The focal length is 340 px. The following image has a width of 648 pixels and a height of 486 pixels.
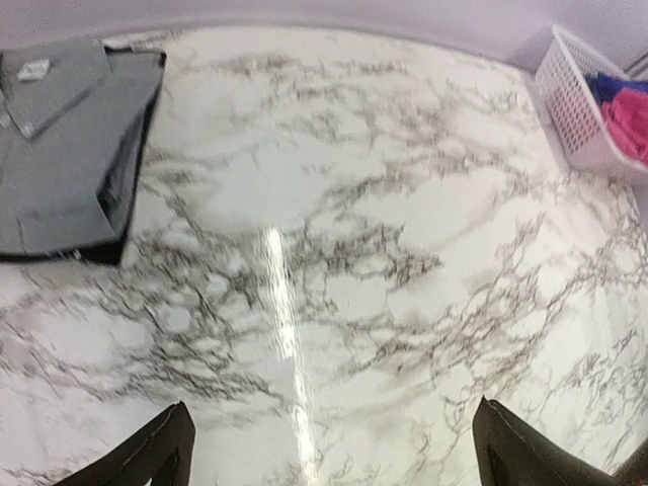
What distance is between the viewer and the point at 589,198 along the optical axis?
0.445m

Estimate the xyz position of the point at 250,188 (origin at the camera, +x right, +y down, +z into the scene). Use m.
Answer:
(-0.073, -0.056, 0.303)

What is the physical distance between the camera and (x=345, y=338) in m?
0.289

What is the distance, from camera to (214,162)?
30.0 centimetres

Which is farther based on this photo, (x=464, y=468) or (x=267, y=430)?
(x=464, y=468)

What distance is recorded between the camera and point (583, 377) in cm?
35.1

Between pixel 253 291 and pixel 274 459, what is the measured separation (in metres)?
0.145

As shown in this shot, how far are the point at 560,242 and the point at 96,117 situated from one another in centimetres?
54.4

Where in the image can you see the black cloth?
[71, 251]

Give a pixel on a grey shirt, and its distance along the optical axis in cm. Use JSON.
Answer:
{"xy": [61, 152], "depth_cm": 19.7}

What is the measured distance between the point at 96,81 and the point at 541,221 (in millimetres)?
532

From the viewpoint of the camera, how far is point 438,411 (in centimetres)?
29.1

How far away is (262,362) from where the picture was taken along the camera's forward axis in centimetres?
26.6

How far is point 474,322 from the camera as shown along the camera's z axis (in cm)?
32.6

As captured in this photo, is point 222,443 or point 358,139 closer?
point 222,443

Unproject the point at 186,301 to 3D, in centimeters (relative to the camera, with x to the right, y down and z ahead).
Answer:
(-11.8, 4.2, 26.3)

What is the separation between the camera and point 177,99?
0.307 m

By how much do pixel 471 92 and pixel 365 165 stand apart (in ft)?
0.756
